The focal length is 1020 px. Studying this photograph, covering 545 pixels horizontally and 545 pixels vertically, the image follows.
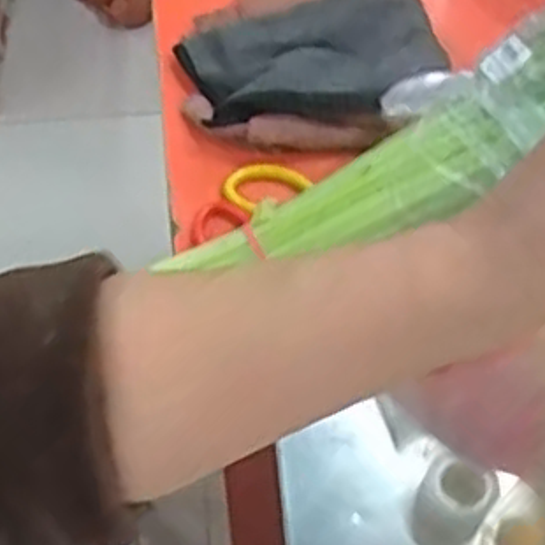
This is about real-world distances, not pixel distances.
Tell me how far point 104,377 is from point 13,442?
32 mm

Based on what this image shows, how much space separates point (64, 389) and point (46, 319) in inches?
0.91

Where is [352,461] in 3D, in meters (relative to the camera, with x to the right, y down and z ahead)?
(0.049, 0.116, 0.628)

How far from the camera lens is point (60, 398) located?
30.8 centimetres

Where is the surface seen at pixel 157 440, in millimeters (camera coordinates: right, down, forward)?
(-36, 52, 320)

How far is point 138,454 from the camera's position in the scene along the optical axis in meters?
0.324

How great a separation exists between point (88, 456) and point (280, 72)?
1.740 feet

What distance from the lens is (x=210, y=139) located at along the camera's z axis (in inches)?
32.23

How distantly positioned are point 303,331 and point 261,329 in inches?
0.52

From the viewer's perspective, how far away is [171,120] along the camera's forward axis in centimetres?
84.3

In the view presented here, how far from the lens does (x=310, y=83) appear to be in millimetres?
788

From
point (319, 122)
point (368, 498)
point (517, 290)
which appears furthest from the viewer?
point (319, 122)

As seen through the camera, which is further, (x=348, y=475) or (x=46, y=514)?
(x=348, y=475)

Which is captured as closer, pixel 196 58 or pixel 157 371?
pixel 157 371

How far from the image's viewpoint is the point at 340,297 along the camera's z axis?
304 millimetres

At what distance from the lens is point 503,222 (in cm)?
29.6

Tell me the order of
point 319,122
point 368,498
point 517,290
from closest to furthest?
point 517,290
point 368,498
point 319,122

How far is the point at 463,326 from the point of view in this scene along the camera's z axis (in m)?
0.312

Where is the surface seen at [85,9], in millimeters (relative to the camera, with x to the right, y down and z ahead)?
(-373, -525, 2059)

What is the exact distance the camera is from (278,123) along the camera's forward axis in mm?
784

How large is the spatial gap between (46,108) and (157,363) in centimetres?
177.6

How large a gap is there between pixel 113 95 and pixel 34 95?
0.534 feet

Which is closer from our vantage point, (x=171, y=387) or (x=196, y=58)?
(x=171, y=387)
